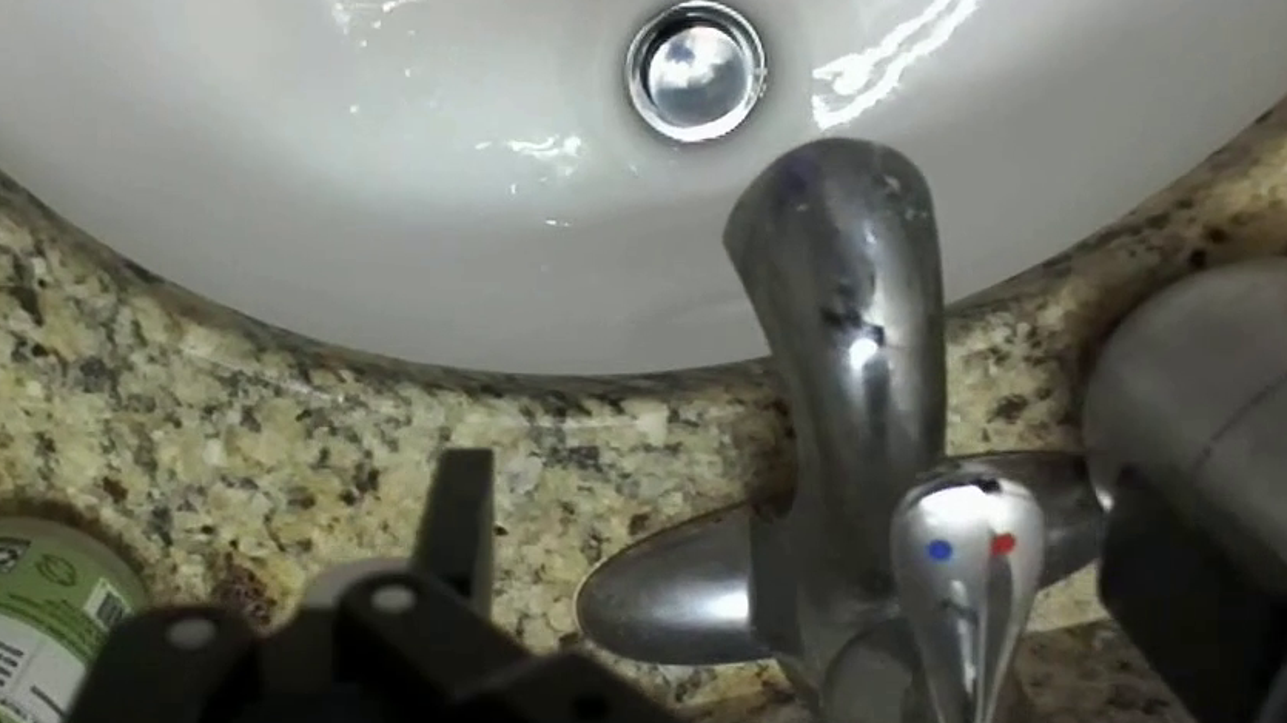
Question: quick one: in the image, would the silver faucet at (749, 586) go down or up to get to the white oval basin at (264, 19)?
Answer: up

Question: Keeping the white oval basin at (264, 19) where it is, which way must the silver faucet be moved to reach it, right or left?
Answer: left

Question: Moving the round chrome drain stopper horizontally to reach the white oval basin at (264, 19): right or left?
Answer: left

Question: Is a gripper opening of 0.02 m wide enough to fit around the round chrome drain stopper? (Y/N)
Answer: N

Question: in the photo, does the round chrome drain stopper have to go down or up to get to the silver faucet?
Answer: down

